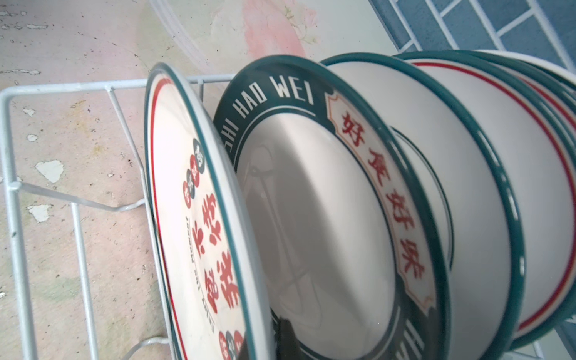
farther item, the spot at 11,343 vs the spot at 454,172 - The spot at 11,343
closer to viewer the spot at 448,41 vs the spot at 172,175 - The spot at 172,175
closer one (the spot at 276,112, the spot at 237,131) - The spot at 276,112
